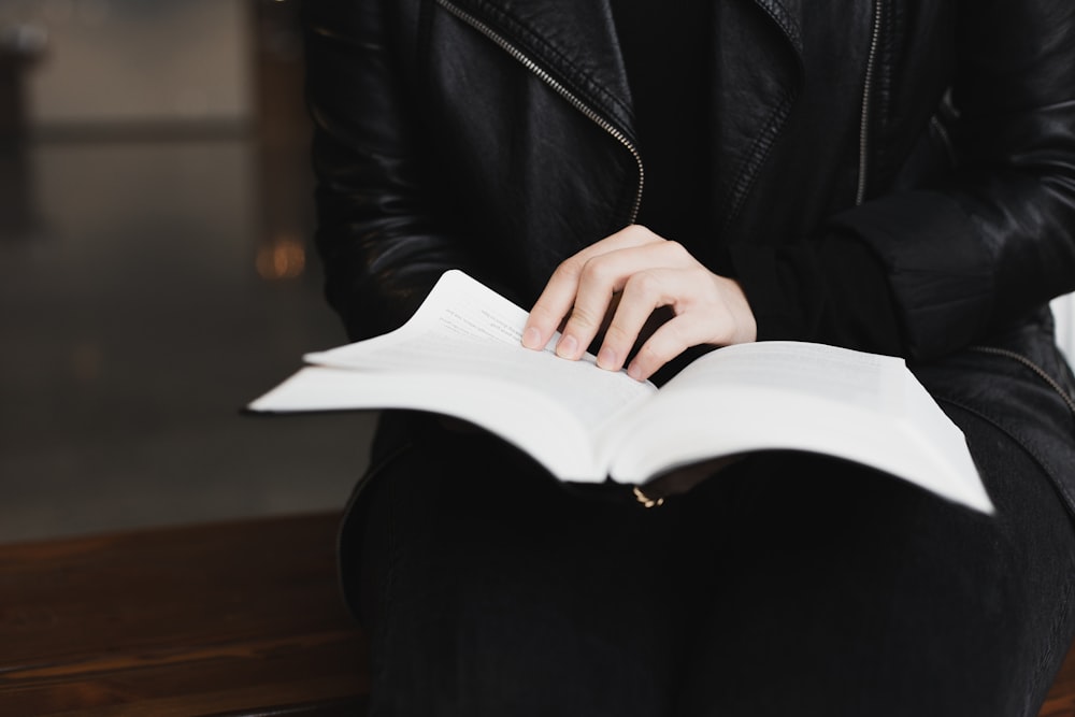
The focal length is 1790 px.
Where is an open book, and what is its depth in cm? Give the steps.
Position in the image: (629, 410)
Edge pixels: (258, 399), (962, 436)
Apparent span = √((962 - 258)² + (436 - 399)²) = 705 px
Physical span ≈ 31.5 cm
Depth = focal length × physical span / apparent span = 1790 × 31.5 / 705 = 80.0 cm
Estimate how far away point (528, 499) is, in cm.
92.6
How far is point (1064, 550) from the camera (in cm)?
93.8
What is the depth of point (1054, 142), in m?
1.05
